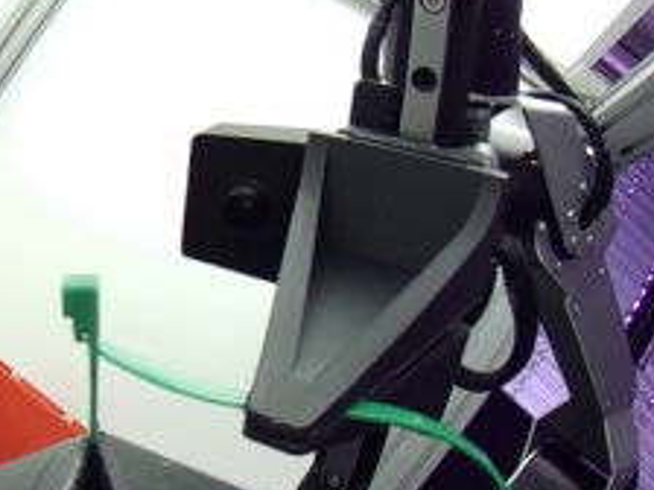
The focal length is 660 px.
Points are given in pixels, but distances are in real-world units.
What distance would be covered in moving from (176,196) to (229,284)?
127 mm

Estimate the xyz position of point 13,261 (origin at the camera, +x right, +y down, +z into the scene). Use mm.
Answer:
(-409, 20, 798)

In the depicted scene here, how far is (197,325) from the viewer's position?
79.5cm

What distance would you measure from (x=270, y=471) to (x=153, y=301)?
257mm

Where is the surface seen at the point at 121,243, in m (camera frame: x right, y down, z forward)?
(-0.257, -0.002, 0.802)

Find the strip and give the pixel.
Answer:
(83, 296)

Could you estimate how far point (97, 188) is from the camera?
2.651 ft

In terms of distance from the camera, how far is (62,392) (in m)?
0.79

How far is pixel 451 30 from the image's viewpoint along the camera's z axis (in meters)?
0.20

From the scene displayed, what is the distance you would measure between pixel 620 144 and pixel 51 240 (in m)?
0.72

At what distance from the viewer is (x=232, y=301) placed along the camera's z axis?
0.80 metres

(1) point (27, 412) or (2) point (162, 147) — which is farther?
(2) point (162, 147)

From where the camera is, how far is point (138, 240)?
0.80 m

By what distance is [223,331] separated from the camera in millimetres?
795

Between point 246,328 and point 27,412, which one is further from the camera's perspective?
point 246,328

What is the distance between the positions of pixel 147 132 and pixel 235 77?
134 millimetres

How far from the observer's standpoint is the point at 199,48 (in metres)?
0.82
